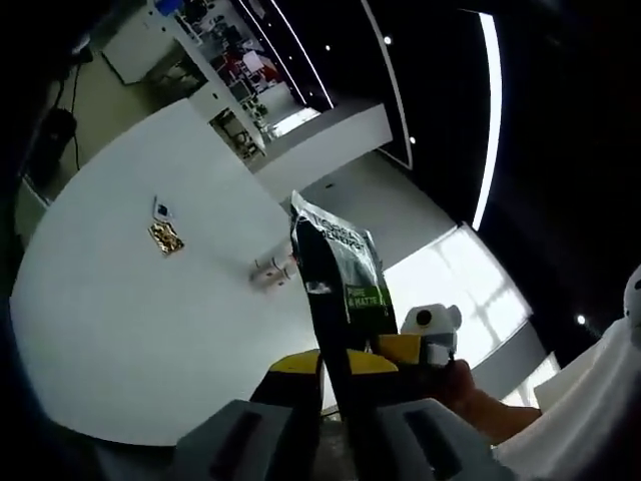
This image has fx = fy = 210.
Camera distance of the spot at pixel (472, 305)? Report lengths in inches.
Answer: 86.0 in
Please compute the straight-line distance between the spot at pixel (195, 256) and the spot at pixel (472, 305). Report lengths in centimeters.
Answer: 281.6 cm
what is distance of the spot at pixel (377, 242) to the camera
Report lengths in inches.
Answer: 118.8 in
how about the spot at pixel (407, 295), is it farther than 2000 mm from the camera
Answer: Yes
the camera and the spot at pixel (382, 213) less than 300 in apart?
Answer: Yes
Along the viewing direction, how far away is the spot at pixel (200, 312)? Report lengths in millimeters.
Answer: 288 mm
